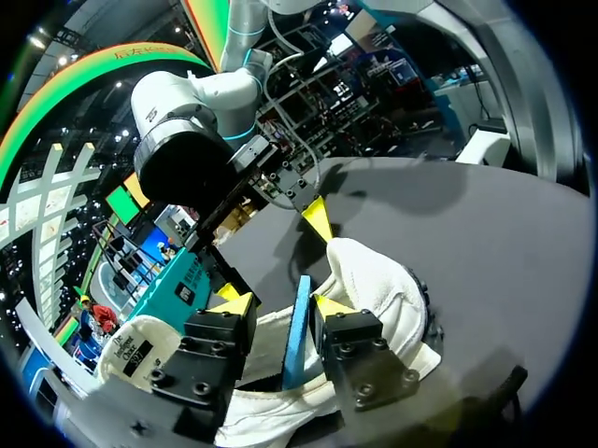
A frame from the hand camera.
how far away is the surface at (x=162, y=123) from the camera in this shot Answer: Roughly 111mm.
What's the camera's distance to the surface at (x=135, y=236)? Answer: Roughly 5147mm.
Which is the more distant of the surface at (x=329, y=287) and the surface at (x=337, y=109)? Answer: The surface at (x=337, y=109).
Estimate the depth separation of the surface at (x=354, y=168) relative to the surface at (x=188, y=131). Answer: Roughly 415mm.
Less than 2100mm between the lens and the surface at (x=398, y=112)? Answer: No.
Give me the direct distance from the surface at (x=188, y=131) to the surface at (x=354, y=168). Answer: Roughly 494mm.
